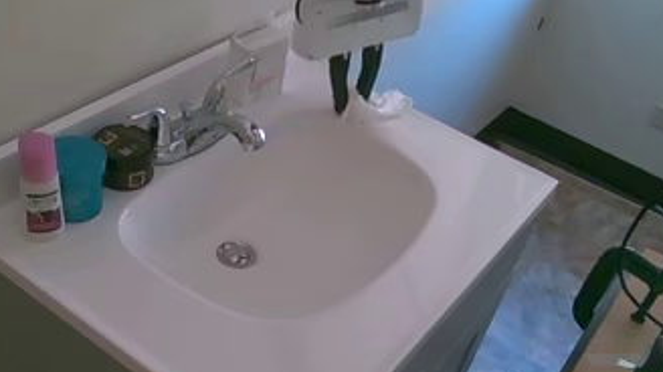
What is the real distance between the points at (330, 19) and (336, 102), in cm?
13.3
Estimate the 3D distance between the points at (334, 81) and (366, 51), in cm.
6.2
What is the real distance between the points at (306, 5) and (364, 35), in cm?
10.4
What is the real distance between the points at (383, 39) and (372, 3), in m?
0.072
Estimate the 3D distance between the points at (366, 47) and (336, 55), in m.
0.060
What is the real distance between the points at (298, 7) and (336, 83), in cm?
13.6
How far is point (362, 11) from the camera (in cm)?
102.8
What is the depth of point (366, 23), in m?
1.040
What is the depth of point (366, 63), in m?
1.095
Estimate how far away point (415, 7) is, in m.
1.070
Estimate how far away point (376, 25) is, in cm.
105.1
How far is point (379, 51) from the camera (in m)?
1.088
